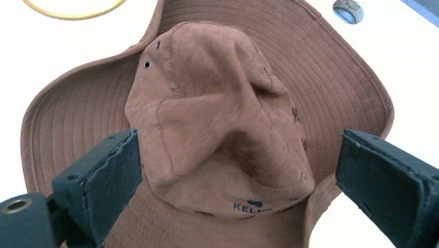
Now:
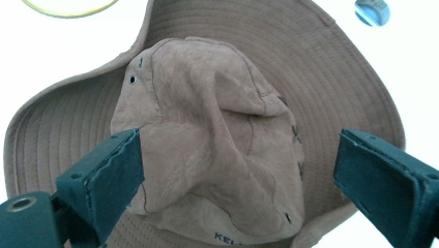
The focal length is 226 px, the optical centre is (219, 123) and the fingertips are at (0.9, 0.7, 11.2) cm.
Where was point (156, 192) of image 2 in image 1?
[183, 155]
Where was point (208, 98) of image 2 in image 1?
[232, 61]
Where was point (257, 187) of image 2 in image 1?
[279, 138]
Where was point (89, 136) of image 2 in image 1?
[101, 125]
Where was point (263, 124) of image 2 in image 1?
[268, 102]
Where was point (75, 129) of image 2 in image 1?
[87, 118]
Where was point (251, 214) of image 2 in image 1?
[275, 162]
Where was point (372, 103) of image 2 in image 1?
[360, 83]
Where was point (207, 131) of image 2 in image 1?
[231, 91]
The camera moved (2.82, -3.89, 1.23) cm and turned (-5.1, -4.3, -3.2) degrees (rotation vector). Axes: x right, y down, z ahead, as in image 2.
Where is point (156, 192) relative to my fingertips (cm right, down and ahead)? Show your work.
In image 1: (183, 155)
Lens distortion: small
With the camera's turn undone = (183, 155) rotated by (5.1, 4.3, 3.2) degrees = (199, 133)
Parallax in y = 133 - 192 = -59 px
Pixels from centre = 133 - 123 = 10 px
Depth = (focal length × move down - pixels from centre × move ahead) / parallax = (226 × (-3.89) - 10 × 1.23) / (-59) = (-879.14 - 12.3) / (-59) = -891.44 / (-59) = 15.1 cm
Right of the camera = (x - centre x) × depth / focal length = (156 - 219) × 15.1 / 226 = -4.2 cm
Down from the camera = (y - centre y) × depth / focal length = (192 - 123) × 15.1 / 226 = 4.6 cm
Offset = (right, down, depth) - fingertips = (-4.2, 4.6, 15.1) - (0.9, 0.7, 11.2) = (-5.1, 3.9, 3.9) cm
Between the fingers? no
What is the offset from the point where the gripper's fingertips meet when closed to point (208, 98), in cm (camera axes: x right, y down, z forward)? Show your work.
In image 1: (232, 61)
Lens distortion: small
With the camera's turn undone = (232, 61) rotated by (5.1, 4.3, 3.2) degrees = (254, 40)
Parallax in y = 40 - 98 = -58 px
Pixels from centre = 40 - 123 = -83 px
Depth = (focal length × move down - pixels from centre × move ahead) / parallax = (226 × (-3.89) - (-83) × 1.23) / (-58) = (-879.14 - (-102.09)) / (-58) = -777.05 / (-58) = 13.4 cm
Right of the camera = (x - centre x) × depth / focal length = (208 - 219) × 13.4 / 226 = -0.7 cm
Down from the camera = (y - centre y) × depth / focal length = (98 - 123) × 13.4 / 226 = -1.5 cm
Offset = (right, down, depth) - fingertips = (-0.7, -1.5, 13.4) - (0.9, 0.7, 11.2) = (-1.6, -2.2, 2.2) cm
Between the fingers? no
